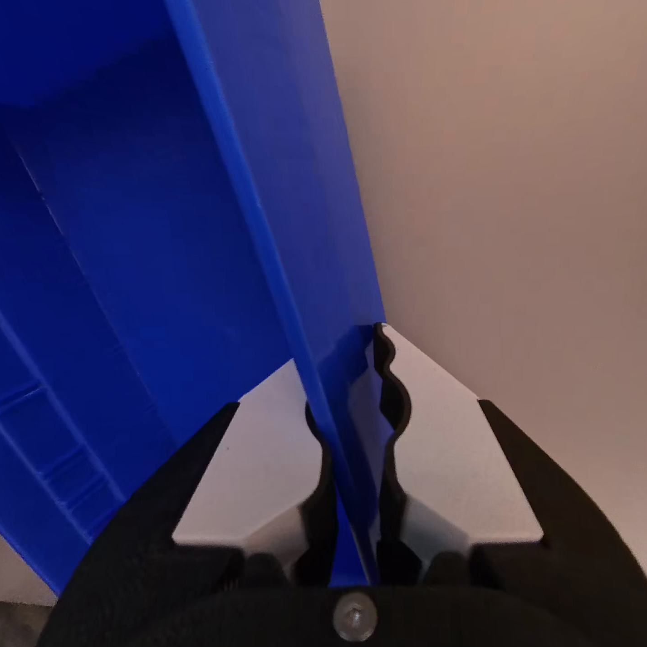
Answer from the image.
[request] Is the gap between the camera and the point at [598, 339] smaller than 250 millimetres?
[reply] yes
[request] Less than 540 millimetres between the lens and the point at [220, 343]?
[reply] yes
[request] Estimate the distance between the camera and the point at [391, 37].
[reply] Somewhere near 183 millimetres.
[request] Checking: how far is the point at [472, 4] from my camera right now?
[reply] The point at [472, 4] sits about 169 millimetres away.
